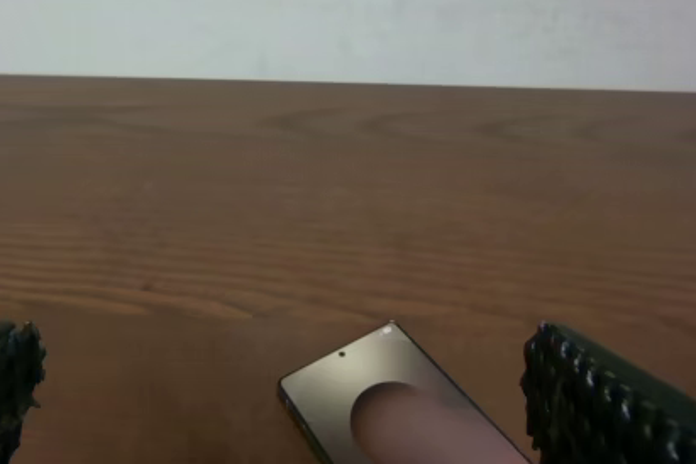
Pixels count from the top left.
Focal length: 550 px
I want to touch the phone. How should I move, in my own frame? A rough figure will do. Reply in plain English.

The three-part move needed to put the fingertips on the phone is 48 millimetres to the right, 148 millimetres down and 109 millimetres forward.

